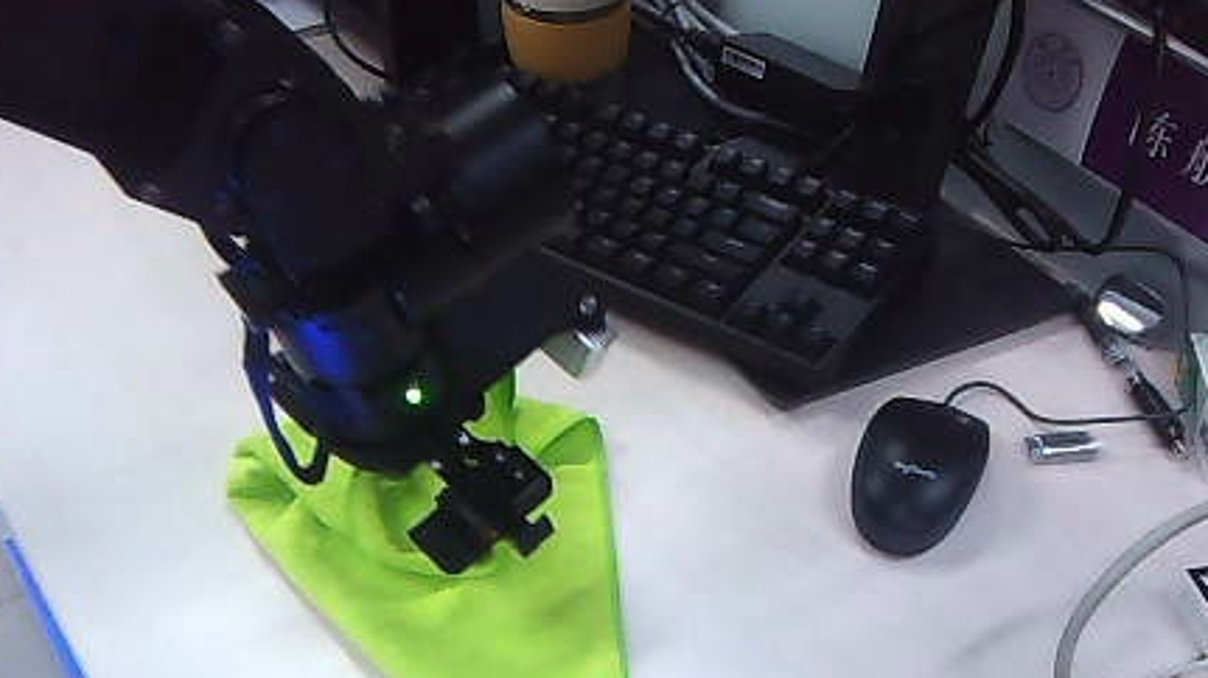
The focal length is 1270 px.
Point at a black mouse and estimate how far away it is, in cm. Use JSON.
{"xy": [926, 449], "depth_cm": 63.0}
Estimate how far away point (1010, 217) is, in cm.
76.8
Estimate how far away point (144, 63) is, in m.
0.347
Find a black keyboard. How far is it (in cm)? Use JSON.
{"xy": [718, 245], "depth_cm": 72.4}
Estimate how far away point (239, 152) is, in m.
0.369
